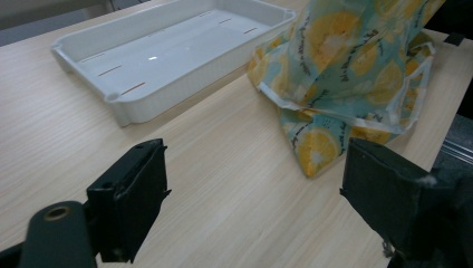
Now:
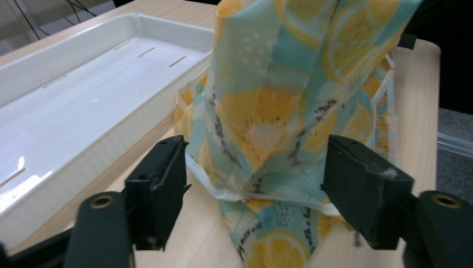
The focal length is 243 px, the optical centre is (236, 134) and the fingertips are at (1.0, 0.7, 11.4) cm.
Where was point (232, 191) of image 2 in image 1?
[295, 103]
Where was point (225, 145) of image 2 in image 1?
[303, 59]
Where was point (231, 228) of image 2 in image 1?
[289, 130]
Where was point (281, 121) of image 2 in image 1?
[345, 33]
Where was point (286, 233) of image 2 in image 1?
[327, 132]
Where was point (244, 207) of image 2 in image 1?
[300, 117]
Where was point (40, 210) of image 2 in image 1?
[156, 106]
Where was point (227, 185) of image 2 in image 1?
[292, 99]
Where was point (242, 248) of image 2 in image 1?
[296, 138]
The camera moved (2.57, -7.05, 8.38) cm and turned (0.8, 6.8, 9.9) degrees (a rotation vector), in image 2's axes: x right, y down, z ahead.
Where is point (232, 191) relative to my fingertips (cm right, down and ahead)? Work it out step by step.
In image 1: (295, 103)
Lens distortion: small
Without the rotation = (295, 103) rotated by (-0.8, -6.8, -9.9) degrees = (260, 100)
Parallax in y = 100 − 191 = -91 px
Pixels from centre = 100 − 134 = -34 px
Depth = (focal length × move down − pixels from centre × move ahead) / parallax = (243 × (-7.05) − (-34) × 8.38) / (-91) = (-1713.15 − (-284.92)) / (-91) = -1428.23 / (-91) = 15.7 cm
Right of the camera = (x − centre x) × depth / focal length = (232 − 236) × 15.7 / 243 = -0.3 cm
Down from the camera = (y − centre y) × depth / focal length = (191 − 134) × 15.7 / 243 = 3.7 cm
From the fingertips = (right, down, depth) − fingertips = (-0.3, 3.7, 15.7) − (1.0, 0.7, 11.4) = (-1.3, 3.0, 4.3) cm
Would closing now pinch that exact spot? no
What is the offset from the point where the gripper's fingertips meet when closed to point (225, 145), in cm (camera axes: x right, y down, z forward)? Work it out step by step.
In image 1: (303, 59)
Lens distortion: small
Without the rotation = (303, 59) rotated by (-0.8, -6.8, -9.9) degrees = (260, 57)
Parallax in y = 57 − 145 = -88 px
Pixels from centre = 57 − 134 = -77 px
Depth = (focal length × move down − pixels from centre × move ahead) / parallax = (243 × (-7.05) − (-77) × 8.38) / (-88) = (-1713.15 − (-645.26)) / (-88) = -1067.89 / (-88) = 12.1 cm
Right of the camera = (x − centre x) × depth / focal length = (225 − 236) × 12.1 / 243 = -0.5 cm
Down from the camera = (y − centre y) × depth / focal length = (145 − 134) × 12.1 / 243 = 0.5 cm
From the fingertips = (right, down, depth) − fingertips = (-0.5, 0.5, 12.1) − (1.0, 0.7, 11.4) = (-1.5, -0.2, 0.7) cm
Would closing now pinch that exact spot? maybe
